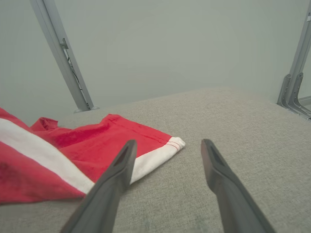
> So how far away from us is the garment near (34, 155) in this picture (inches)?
6.6
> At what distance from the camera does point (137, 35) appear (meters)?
0.600
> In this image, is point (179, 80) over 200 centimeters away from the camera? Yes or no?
no
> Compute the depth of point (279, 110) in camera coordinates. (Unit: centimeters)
27.5
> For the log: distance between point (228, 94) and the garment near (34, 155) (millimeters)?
362
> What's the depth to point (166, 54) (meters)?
0.641
